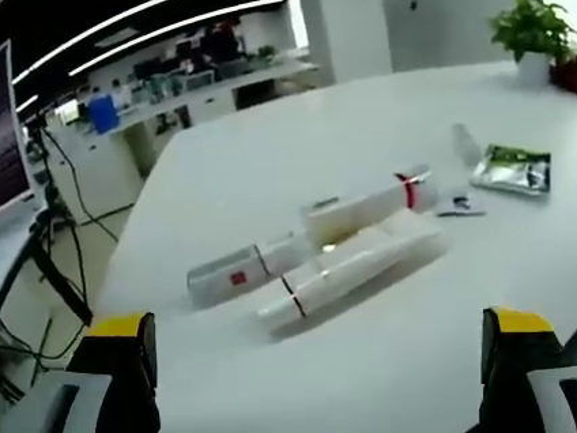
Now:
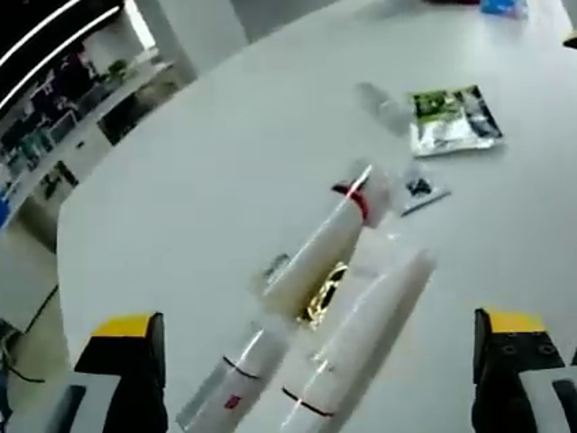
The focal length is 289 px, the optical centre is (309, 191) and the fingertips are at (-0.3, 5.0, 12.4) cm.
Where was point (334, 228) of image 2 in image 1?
[382, 198]
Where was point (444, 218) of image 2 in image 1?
[471, 228]
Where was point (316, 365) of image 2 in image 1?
[319, 273]
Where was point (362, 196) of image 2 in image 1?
[413, 189]
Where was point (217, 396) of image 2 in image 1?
[230, 268]
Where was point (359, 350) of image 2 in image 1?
[355, 274]
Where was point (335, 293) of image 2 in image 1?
[360, 234]
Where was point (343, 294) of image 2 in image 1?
[365, 237]
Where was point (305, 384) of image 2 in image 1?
[301, 284]
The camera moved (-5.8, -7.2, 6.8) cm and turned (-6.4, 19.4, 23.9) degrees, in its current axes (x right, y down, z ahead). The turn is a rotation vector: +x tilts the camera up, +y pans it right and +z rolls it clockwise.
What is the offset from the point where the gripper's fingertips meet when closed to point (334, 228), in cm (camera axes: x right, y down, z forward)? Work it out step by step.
Match in image 1: (382, 198)
Lens distortion: small
Corrected for the turn = (382, 198) rotated by (6.4, -19.4, -23.9) degrees = (275, 157)
Parallax in y = 157 - 228 = -71 px
Pixels from centre = 157 - 191 = -34 px
Depth = (focal length × move down - pixels from centre × move ahead) / parallax = (289 × (-7.2) - (-34) × 6.8) / (-71) = (-2080.8 - (-231.2)) / (-71) = -1849.6 / (-71) = 26.1 cm
Right of the camera = (x - centre x) × depth / focal length = (334 - 309) × 26.1 / 289 = 2.3 cm
Down from the camera = (y - centre y) × depth / focal length = (228 - 191) × 26.1 / 289 = 3.3 cm
Offset = (right, down, depth) - fingertips = (2.3, 3.3, 26.1) - (-0.3, 5.0, 12.4) = (2.6, -1.7, 13.7) cm
Is that point where the fingertips would close? no
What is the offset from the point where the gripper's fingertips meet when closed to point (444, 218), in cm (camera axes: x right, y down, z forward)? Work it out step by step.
Match in image 1: (471, 228)
Lens distortion: too large to triangulate
Depth by eye ≈ 25.2 cm
Right of the camera ≈ 12.8 cm
Down from the camera ≈ 2.6 cm
Offset = (right, down, depth) - fingertips = (12.8, 2.6, 25.2) - (-0.3, 5.0, 12.4) = (13.1, -2.4, 12.8) cm
Is that point where the fingertips would close? no
